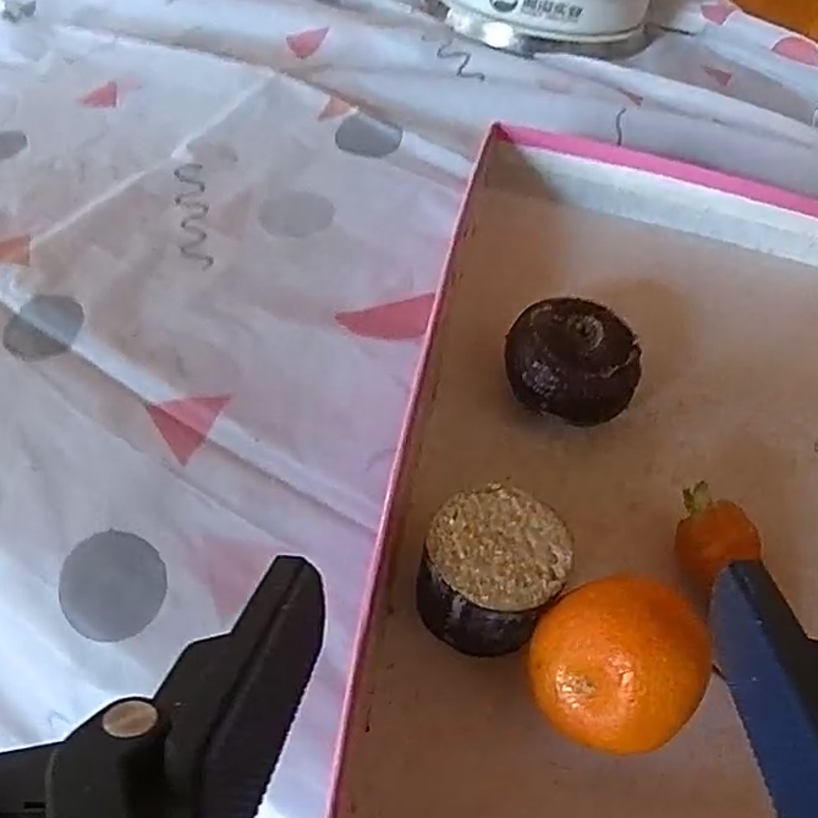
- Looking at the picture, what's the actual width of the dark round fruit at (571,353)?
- It's about 4.2 centimetres across.
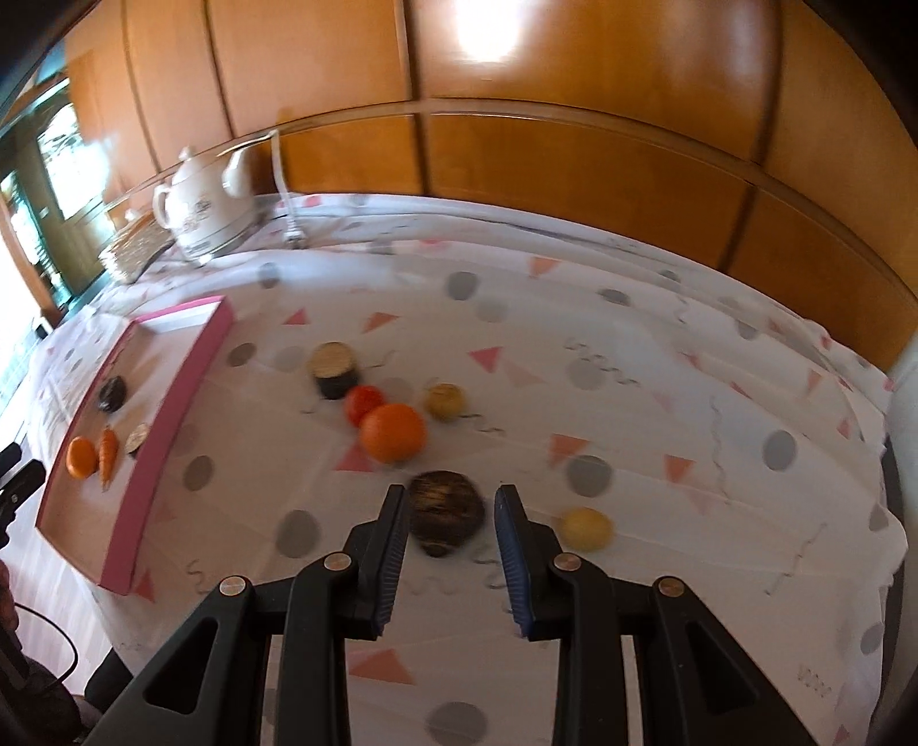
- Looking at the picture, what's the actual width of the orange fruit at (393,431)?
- It's about 3.9 centimetres across.
